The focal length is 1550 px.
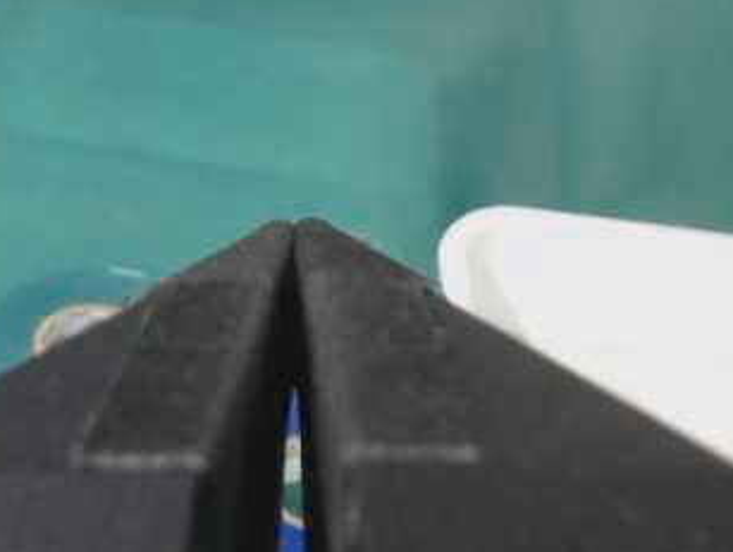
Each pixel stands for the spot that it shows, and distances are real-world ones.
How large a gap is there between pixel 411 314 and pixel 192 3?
1.888 feet

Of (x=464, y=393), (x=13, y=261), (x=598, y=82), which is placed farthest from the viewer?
(x=598, y=82)

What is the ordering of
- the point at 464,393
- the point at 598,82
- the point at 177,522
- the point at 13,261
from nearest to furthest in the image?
the point at 177,522 < the point at 464,393 < the point at 13,261 < the point at 598,82

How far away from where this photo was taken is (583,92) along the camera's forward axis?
69.5 centimetres

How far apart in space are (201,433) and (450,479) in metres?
0.016

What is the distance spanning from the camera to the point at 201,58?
0.651 m

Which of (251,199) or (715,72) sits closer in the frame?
(251,199)

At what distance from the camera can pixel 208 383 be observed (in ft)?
0.350

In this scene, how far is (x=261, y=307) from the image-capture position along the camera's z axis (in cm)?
12.6

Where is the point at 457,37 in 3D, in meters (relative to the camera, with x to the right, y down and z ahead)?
(0.041, -0.109, 0.707)

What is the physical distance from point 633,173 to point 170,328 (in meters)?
0.553

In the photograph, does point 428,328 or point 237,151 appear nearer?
point 428,328

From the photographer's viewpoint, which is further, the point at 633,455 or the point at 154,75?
the point at 154,75

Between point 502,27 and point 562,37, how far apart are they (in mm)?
29

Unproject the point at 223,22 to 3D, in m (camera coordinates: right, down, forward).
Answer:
(-0.063, -0.111, 0.675)

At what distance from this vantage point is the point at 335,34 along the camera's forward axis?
2.255 ft

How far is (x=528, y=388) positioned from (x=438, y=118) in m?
0.551

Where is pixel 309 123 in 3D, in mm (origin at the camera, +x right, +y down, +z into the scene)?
(-23, -63, 634)

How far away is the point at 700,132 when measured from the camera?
2.265ft

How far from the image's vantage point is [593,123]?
67.9 cm

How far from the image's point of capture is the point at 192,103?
0.626 m

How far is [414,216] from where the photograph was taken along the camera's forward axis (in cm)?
60.4

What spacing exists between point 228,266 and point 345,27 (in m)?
0.563
